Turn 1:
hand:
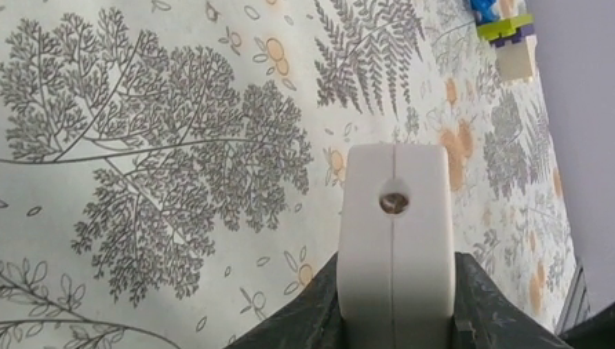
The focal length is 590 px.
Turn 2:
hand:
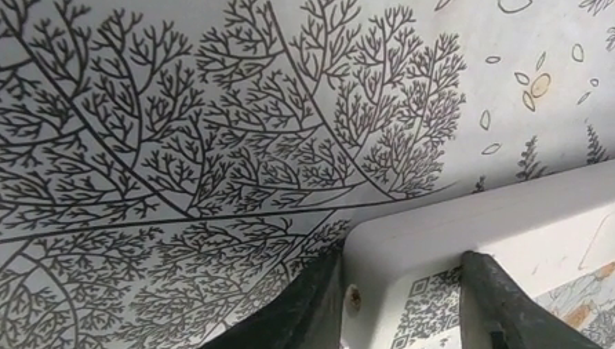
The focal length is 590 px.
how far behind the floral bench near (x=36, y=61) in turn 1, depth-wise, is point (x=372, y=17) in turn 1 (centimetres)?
17.1 centimetres
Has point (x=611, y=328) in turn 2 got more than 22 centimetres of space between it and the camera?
yes
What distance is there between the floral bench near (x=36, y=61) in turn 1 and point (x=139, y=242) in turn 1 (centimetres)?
5.7 centimetres
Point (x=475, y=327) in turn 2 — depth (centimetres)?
12.5 centimetres
